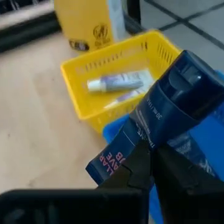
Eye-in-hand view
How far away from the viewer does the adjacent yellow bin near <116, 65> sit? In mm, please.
311 millimetres
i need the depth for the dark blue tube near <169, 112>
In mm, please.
89 millimetres
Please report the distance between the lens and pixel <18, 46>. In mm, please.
447 millimetres
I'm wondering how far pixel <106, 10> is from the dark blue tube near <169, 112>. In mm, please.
255 millimetres
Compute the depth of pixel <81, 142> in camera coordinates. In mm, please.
267 millimetres
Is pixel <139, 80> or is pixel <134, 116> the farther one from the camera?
Pixel <139, 80>
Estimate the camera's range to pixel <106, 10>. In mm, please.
295 millimetres
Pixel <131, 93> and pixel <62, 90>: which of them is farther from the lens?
Pixel <62, 90>
